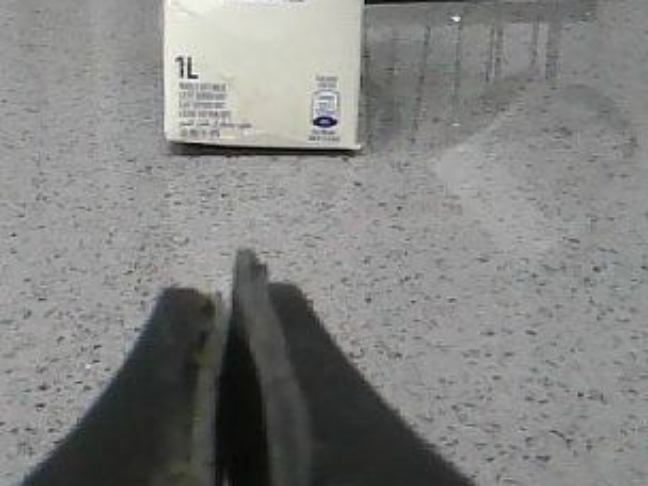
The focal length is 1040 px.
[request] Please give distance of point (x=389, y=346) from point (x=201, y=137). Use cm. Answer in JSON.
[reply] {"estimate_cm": 13.8}
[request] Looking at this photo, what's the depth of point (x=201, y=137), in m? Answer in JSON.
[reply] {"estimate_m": 0.393}
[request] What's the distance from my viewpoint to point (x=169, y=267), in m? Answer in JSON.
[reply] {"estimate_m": 0.326}
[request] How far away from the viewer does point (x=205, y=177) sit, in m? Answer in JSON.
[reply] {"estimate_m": 0.384}
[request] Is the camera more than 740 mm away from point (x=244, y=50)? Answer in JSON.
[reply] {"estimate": false}
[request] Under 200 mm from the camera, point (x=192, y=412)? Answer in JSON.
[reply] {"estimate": true}
